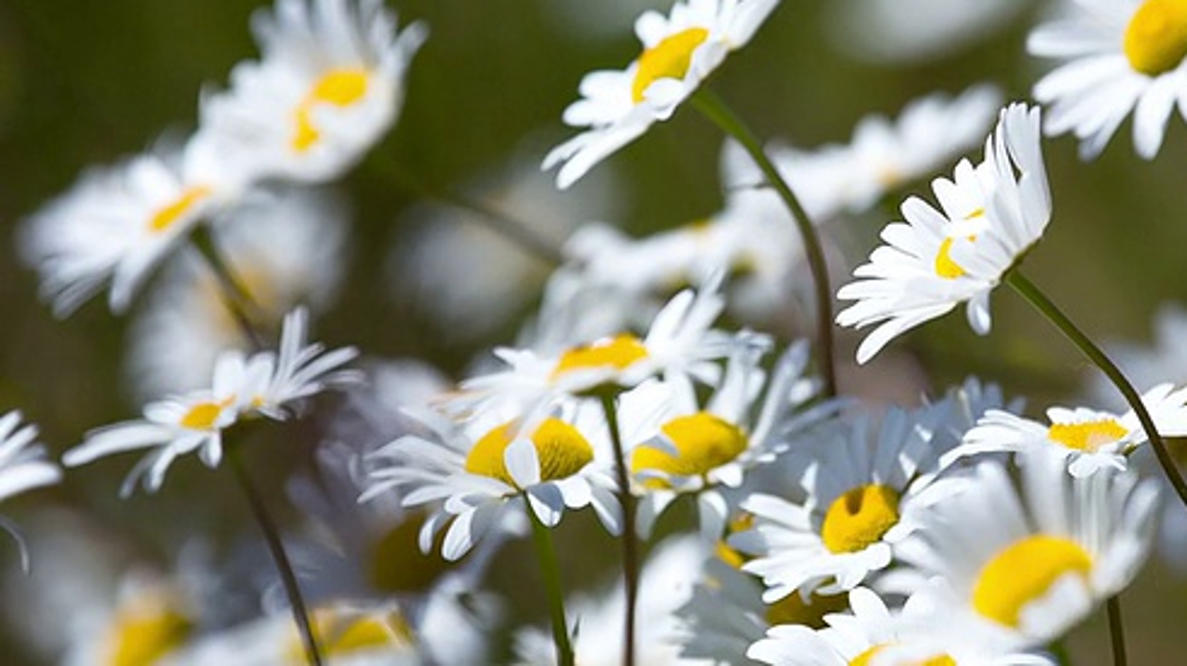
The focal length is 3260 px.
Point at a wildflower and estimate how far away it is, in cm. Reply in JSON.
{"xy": [1144, 25], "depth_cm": 54.3}
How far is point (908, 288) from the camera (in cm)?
47.1
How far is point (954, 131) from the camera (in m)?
0.638
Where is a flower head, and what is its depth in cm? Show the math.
Pixel: (956, 237)
Edge pixels: (860, 360), (1038, 109)
Span in pixels = sqrt((1038 - 860)^2 + (360 - 109)^2) = 308 px
True span: about 4.4 cm
Distance from the camera = focal length * true span / span in pixels = 3260 * 4.4 / 308 = 46.6 cm
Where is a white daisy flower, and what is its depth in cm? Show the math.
Pixel: (220, 406)
Edge pixels: (66, 464), (353, 348)
Span in pixels = sqrt((353 - 66)^2 + (464 - 348)^2) = 310 px
True span: about 5.0 cm
Distance from the camera = focal length * true span / span in pixels = 3260 * 5.0 / 310 = 52.6 cm
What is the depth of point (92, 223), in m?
0.649
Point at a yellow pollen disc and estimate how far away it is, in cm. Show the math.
Pixel: (1026, 575)
Edge pixels: (971, 604), (1082, 546)
Span in pixels = sqrt((1082 - 971)^2 + (604 - 546)^2) = 125 px
True span: about 1.7 cm
Distance from the camera = focal length * true span / span in pixels = 3260 * 1.7 / 125 = 44.3 cm
